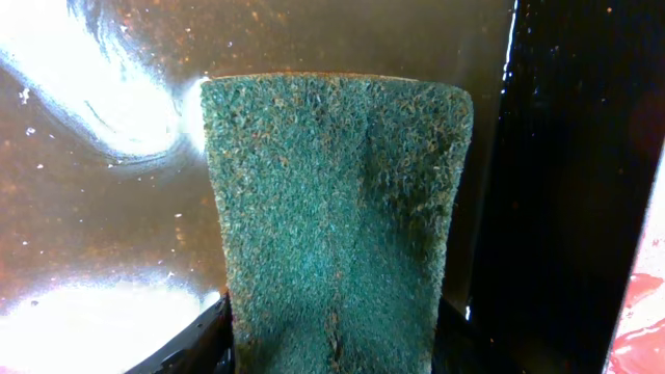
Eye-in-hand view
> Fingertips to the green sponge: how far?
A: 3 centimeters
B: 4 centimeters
B: 4 centimeters
